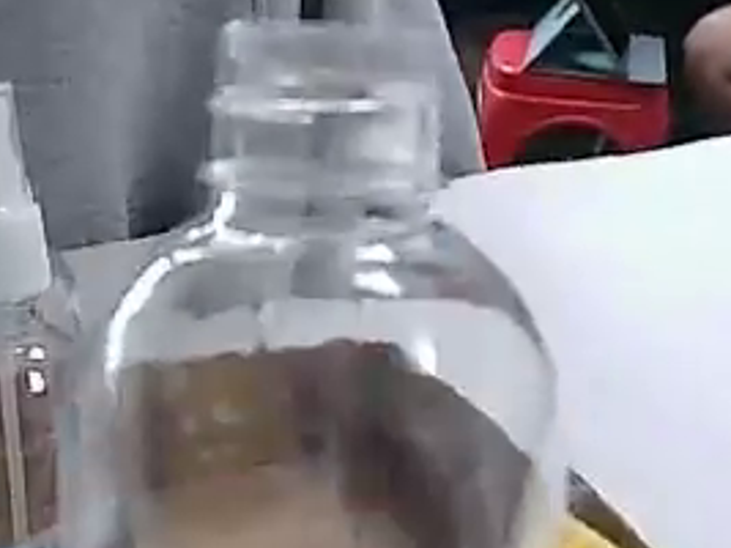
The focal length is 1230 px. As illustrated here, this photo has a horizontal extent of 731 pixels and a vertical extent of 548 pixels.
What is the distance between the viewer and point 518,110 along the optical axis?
1808 mm

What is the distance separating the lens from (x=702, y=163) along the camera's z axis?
0.629m

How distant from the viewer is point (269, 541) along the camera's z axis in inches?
3.65

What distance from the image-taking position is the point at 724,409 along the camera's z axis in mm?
432

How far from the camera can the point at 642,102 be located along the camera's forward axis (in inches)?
69.46

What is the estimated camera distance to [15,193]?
268mm

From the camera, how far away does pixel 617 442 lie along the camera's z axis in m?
0.418

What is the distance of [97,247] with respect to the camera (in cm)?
52.3

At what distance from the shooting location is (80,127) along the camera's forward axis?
499 mm
